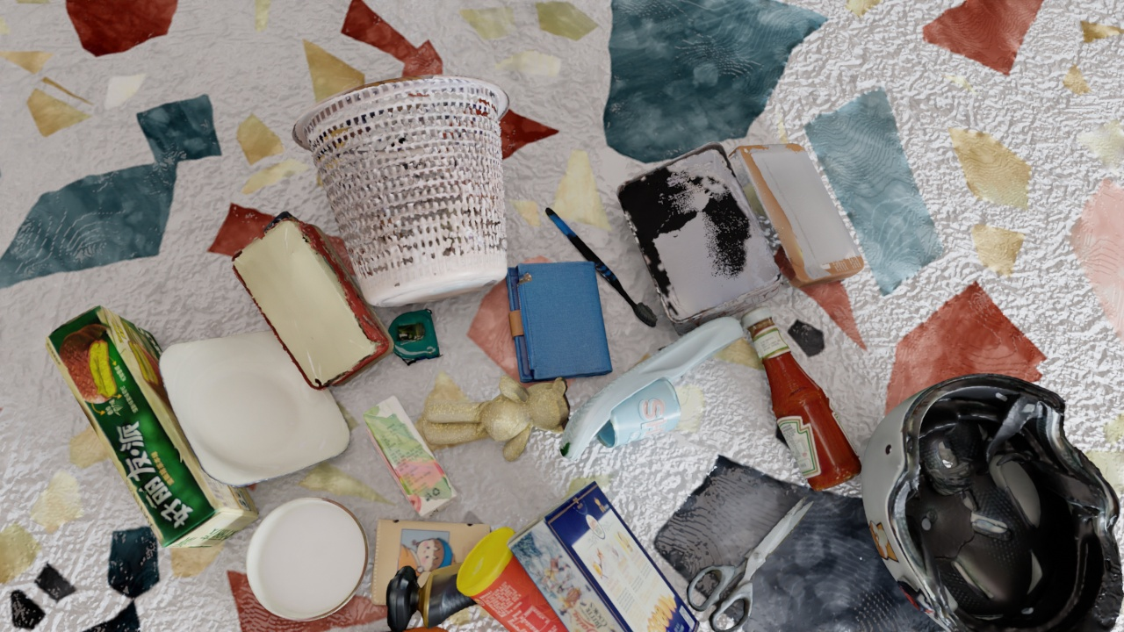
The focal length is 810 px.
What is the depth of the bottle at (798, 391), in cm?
87.8
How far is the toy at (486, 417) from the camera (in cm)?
84.2
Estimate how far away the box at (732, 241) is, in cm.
90.6
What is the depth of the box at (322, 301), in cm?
83.1
